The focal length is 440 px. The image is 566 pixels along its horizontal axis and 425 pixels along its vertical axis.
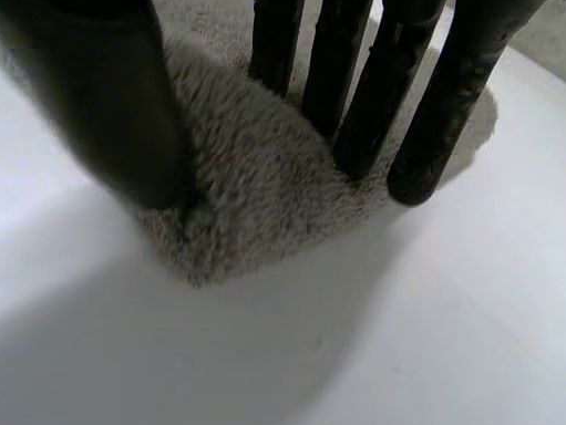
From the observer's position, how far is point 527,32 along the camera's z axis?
1.894 feet

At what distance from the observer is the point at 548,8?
1.823 feet

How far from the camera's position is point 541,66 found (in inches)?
22.36

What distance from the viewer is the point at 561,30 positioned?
21.94 inches

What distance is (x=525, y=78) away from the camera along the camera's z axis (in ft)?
1.616
